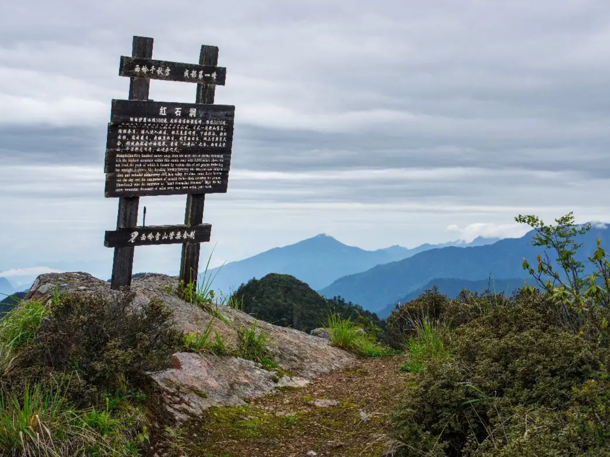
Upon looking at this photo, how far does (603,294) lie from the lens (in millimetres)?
7219

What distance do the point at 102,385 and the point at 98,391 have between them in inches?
5.3

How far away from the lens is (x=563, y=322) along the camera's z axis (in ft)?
28.1

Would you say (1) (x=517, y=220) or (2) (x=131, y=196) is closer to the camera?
(1) (x=517, y=220)

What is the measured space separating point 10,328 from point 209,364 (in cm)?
273

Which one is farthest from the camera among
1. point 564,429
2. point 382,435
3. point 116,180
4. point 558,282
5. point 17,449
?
point 116,180

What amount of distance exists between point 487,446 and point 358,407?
3.42 metres

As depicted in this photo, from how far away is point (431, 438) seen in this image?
6.00m

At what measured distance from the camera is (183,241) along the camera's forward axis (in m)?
12.5

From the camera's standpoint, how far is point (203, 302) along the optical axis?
12.2 metres

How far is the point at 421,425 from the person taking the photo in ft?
20.3

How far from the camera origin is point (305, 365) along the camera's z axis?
36.5 ft

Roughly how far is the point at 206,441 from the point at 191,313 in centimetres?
429

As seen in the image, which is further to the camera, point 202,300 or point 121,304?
point 202,300

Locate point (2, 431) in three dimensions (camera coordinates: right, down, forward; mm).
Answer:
(-2799, 1879, 5914)

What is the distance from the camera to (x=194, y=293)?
1231cm

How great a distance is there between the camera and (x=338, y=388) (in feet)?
32.7

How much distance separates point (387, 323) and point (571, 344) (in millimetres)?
8898

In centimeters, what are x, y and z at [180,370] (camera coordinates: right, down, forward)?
(-172, 197, 881)

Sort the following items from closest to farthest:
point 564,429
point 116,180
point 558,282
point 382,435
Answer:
point 564,429 → point 382,435 → point 558,282 → point 116,180

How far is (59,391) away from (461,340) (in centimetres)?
444

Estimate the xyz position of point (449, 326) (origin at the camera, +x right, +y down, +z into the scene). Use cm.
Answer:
(279, 190, 1222)

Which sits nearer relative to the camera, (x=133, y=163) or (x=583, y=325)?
(x=583, y=325)
